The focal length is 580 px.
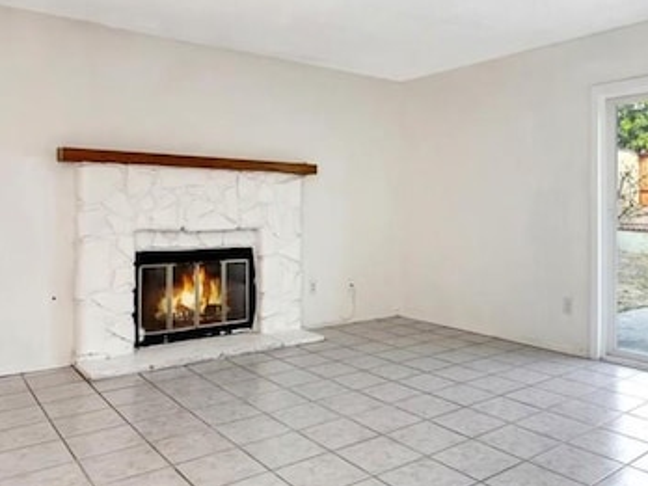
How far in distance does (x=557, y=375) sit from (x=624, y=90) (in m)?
2.01

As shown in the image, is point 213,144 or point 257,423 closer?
point 257,423

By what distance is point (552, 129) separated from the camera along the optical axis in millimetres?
4307

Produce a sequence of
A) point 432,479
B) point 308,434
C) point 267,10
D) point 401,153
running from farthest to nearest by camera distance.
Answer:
point 401,153 → point 267,10 → point 308,434 → point 432,479

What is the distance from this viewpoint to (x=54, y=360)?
4147 mm

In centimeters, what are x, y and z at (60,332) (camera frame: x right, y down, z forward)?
(-179, 62, 416)

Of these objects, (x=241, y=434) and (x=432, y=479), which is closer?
(x=432, y=479)

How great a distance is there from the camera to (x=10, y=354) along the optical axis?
13.1ft

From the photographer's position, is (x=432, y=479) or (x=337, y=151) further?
(x=337, y=151)

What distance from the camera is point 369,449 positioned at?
2.62 meters

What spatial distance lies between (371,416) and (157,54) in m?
3.10

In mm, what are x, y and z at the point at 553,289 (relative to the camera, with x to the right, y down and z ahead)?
(1799, 363, 4319)

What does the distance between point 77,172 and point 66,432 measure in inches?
75.7

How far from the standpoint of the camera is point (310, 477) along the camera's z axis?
2.37m

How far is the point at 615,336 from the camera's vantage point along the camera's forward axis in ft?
13.1

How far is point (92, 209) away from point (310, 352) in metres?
1.85

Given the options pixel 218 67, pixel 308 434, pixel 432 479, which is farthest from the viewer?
pixel 218 67

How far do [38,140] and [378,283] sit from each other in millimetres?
3142

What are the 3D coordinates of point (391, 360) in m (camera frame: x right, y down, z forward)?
(0.51, 0.86, 4.16)

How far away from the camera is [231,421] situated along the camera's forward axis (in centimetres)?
303

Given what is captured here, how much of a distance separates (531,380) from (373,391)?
1046 millimetres

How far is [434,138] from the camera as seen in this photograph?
5414 mm

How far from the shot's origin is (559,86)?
4.24m
